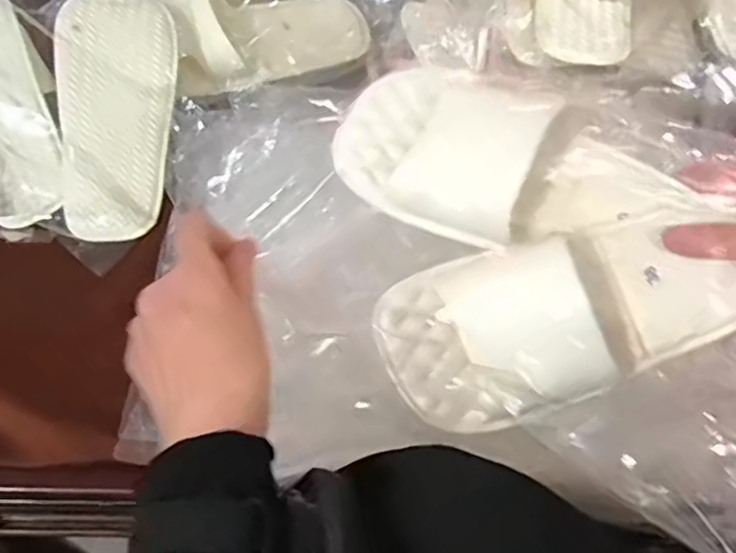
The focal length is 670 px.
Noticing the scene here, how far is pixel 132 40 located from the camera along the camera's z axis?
56.2cm

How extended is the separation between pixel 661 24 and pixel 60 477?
0.608m

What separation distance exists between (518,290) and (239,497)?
175mm

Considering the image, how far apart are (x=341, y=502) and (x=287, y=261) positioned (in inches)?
8.00

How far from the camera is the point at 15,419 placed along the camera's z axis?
0.435 m

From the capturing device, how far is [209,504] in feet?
0.899

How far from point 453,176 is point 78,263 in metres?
0.307

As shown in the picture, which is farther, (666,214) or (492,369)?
(666,214)

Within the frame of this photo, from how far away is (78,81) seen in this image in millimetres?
545

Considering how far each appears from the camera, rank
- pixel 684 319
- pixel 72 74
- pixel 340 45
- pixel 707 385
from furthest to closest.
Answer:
pixel 340 45 > pixel 72 74 > pixel 707 385 > pixel 684 319

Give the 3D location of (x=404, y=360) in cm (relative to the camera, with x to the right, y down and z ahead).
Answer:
(2.0, 4.7, 37.4)

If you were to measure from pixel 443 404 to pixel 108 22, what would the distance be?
1.425ft

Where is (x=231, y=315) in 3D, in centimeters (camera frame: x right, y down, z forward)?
(-6.7, 1.9, 32.2)

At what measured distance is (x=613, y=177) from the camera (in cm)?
41.5

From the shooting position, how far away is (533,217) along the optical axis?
15.93 inches

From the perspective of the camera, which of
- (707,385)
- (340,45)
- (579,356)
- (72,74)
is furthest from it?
(340,45)

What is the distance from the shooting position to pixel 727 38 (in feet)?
1.865

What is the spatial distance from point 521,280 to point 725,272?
0.421 ft

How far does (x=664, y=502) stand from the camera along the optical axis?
0.318 metres

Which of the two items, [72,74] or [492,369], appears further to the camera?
[72,74]

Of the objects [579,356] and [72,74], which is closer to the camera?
[579,356]

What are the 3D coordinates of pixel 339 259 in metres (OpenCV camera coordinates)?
(-0.021, -0.012, 0.487)

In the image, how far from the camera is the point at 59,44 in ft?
1.815
